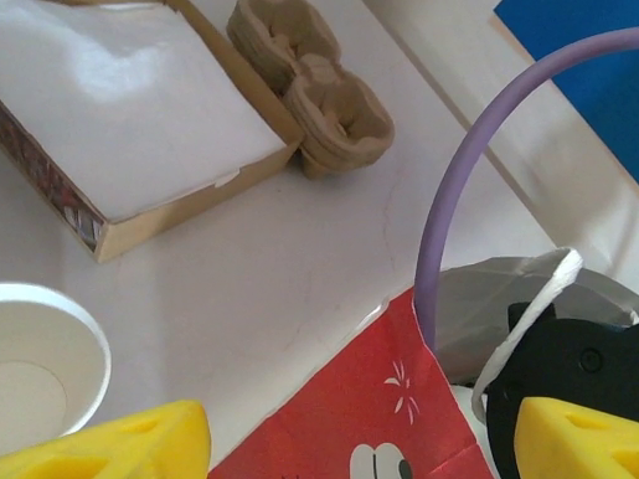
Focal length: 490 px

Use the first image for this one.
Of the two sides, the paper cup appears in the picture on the left.
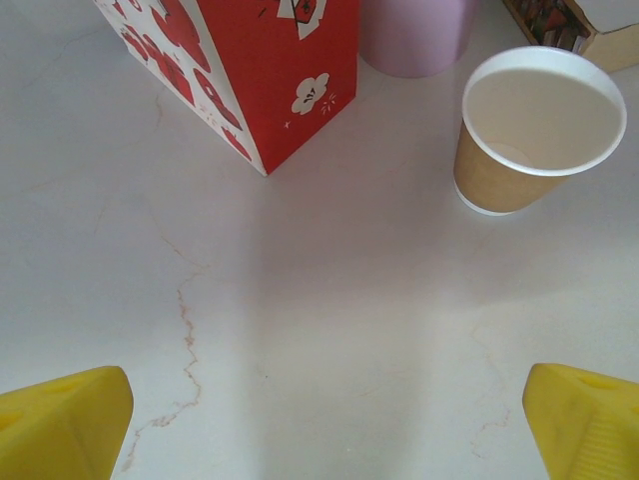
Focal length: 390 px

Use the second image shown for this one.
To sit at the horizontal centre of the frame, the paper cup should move left.
